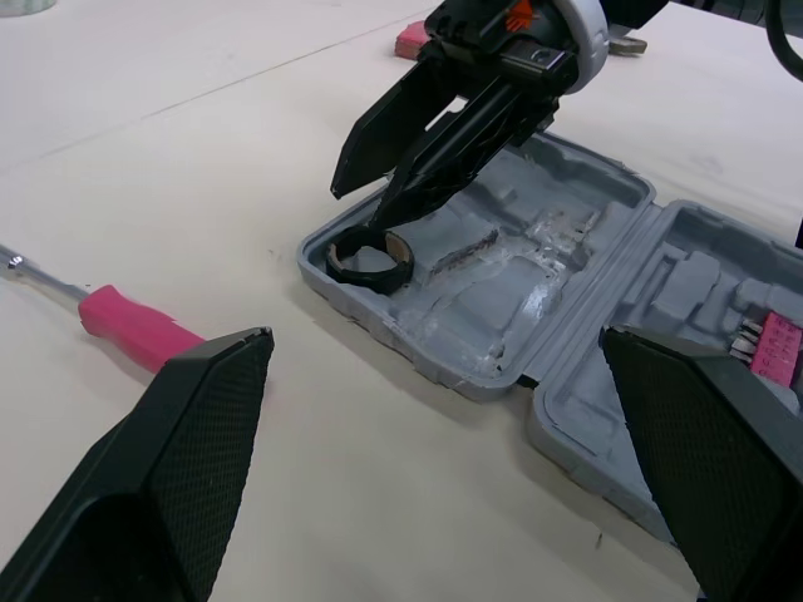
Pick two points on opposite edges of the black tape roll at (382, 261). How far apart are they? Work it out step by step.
Actual size ≈ 4.3 cm
Opposite edges: (329, 247), (412, 270)
Size in the image = √((412 − 329)² + (270 − 247)²) = 86 px
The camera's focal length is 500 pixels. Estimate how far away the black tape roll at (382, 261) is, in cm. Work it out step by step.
Distance = focal length × actual size ÷ size in the image = 500 × 4.3 ÷ 86 = 25.0 cm
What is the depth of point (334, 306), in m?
0.235
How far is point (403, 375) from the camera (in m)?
0.219
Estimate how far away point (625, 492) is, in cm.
17.0
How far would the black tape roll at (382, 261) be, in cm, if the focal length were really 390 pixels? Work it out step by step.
Distance = focal length × actual size ÷ size in the image = 390 × 4.3 ÷ 86 = 19.5 cm
